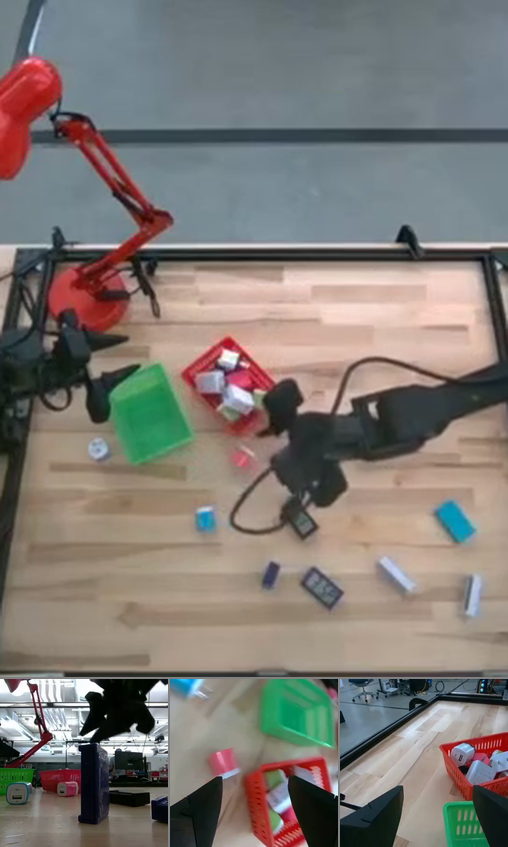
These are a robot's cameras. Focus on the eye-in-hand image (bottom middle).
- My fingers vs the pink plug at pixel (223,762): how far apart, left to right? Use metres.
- About 0.038 meters left.
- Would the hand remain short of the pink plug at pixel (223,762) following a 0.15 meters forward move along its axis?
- No.
